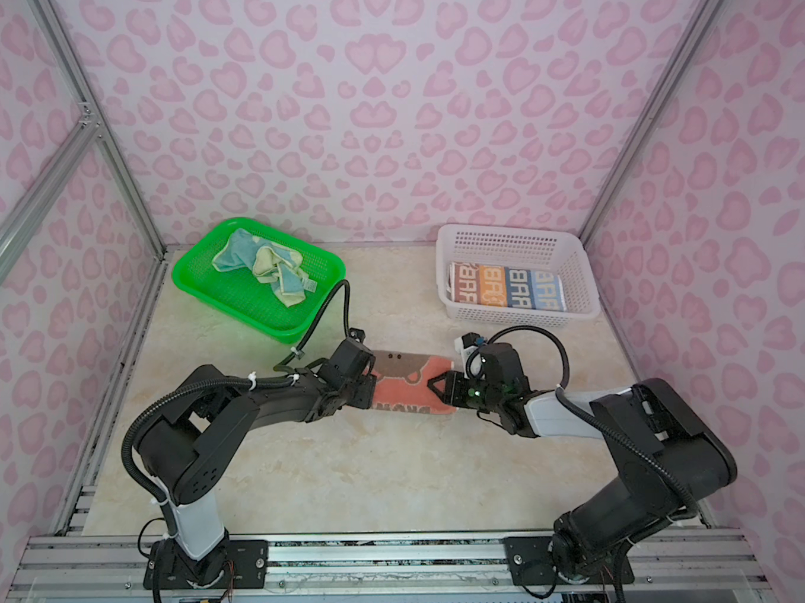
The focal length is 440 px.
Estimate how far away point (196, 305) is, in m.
1.107
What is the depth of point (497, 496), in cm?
82.0
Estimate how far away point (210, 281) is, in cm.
113.5
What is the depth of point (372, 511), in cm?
80.7
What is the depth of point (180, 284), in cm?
103.3
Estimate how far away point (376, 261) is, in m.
1.204
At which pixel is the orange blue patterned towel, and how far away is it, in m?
(481, 284), 1.094 m
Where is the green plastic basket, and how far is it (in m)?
(269, 276), 1.118 m
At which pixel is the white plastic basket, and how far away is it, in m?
(518, 275), 1.101 m
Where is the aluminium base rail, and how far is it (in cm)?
(429, 577), 73.8 cm
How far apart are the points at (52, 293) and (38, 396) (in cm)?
19.2
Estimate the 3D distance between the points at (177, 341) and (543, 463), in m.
0.828
